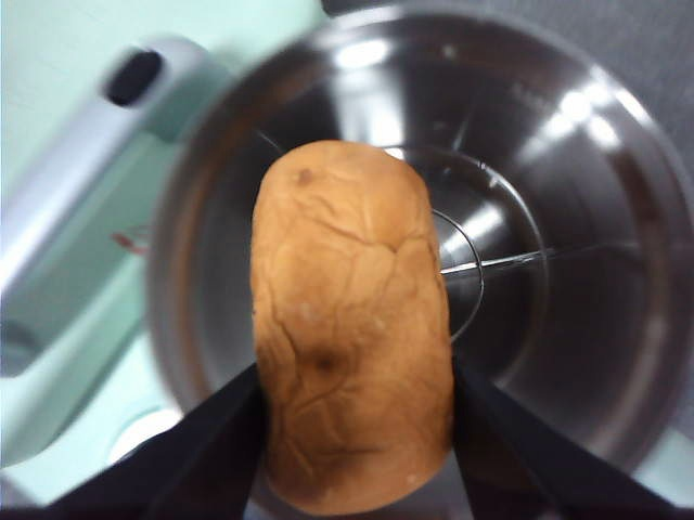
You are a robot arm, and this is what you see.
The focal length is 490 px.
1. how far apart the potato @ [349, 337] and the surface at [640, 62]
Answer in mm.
286mm.
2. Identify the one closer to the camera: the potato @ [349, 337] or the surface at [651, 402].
The potato @ [349, 337].
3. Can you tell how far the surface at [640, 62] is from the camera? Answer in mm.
289mm.
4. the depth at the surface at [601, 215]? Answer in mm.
154mm.
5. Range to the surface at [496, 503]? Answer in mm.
88mm.
